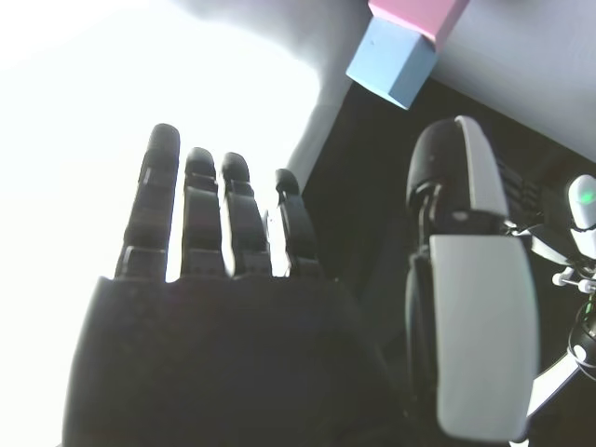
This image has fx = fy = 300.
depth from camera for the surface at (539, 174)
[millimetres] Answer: 595 millimetres
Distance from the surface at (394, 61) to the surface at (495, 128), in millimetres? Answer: 503 millimetres
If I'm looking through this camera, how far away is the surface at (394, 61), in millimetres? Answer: 244 millimetres
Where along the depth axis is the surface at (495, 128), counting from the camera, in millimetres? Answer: 609 millimetres
